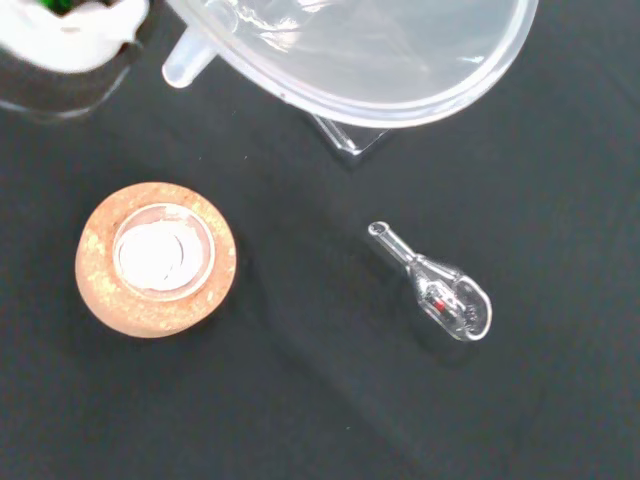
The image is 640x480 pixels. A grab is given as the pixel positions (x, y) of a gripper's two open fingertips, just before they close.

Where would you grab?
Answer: [[87, 208], [217, 314]]

